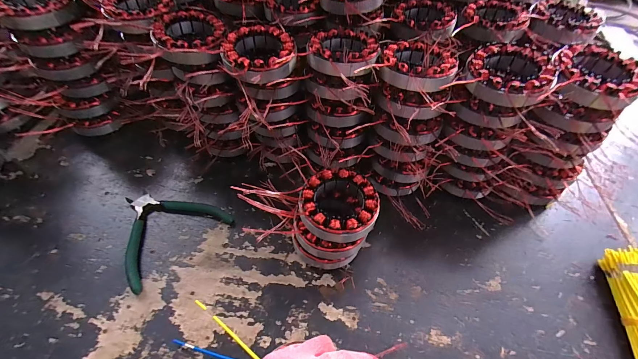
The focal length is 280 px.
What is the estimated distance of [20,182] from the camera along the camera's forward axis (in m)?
0.410

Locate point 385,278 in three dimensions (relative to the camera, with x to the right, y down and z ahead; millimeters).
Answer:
(82, 122, 349)

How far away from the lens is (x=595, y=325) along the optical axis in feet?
1.049

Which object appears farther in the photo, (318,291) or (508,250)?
(508,250)

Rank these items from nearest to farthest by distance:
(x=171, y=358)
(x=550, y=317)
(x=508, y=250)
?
(x=171, y=358) → (x=550, y=317) → (x=508, y=250)

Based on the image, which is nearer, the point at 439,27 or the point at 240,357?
the point at 240,357

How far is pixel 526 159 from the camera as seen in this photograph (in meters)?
0.388

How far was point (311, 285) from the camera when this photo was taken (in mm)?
341

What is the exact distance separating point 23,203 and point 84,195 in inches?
2.99

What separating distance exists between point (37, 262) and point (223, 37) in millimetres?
355

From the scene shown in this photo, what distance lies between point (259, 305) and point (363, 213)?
0.160 m

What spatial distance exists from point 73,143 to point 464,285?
0.610 metres

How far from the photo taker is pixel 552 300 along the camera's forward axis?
0.337m

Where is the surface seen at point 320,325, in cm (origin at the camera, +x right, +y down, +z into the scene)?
(0.2, 16.0, 31.2)

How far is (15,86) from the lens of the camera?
427mm

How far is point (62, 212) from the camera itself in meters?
0.387

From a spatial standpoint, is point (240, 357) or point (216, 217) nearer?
point (240, 357)

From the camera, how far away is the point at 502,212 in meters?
0.406

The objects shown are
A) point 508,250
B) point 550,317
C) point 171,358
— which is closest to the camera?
point 171,358

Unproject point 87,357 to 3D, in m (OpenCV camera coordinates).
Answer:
(-0.231, 0.177, 0.282)

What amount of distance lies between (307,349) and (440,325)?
6.49 inches

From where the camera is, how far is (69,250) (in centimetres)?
35.3

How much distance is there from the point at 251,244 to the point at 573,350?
0.379 meters
